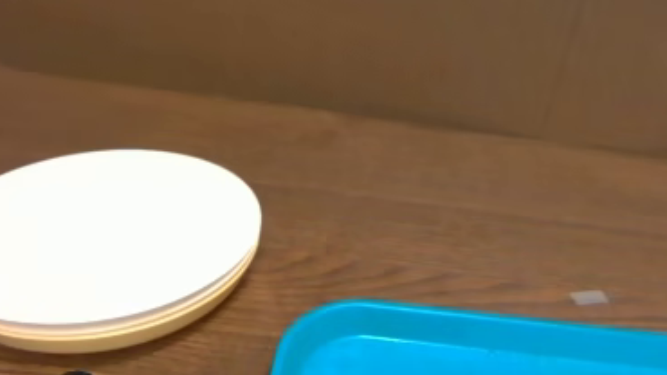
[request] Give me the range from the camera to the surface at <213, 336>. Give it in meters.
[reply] 0.333
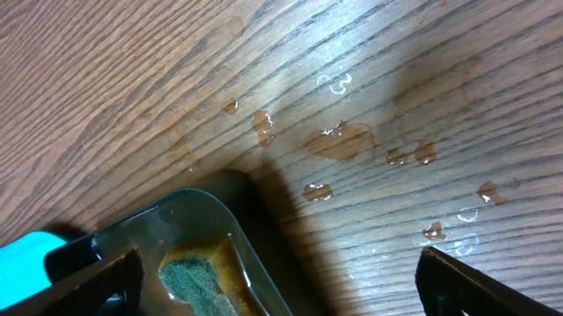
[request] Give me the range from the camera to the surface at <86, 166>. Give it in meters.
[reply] 0.229
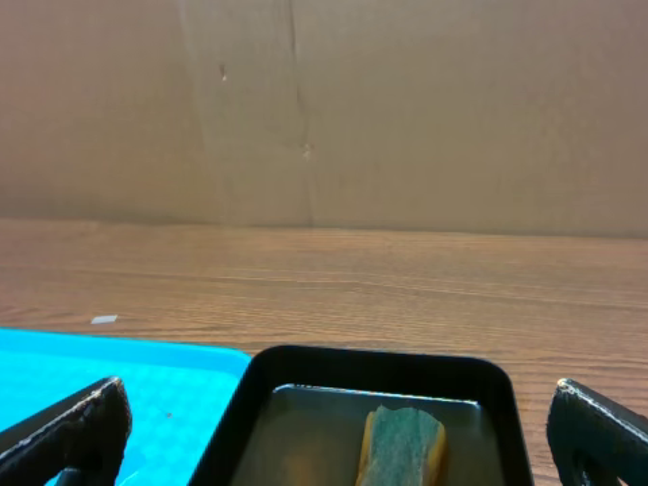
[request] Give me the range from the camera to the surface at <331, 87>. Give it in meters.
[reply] 0.565
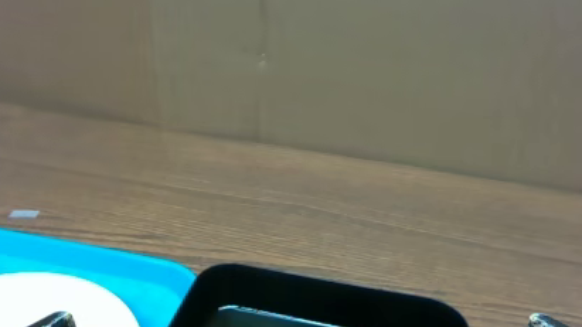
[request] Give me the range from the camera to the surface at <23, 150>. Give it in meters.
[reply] 0.576
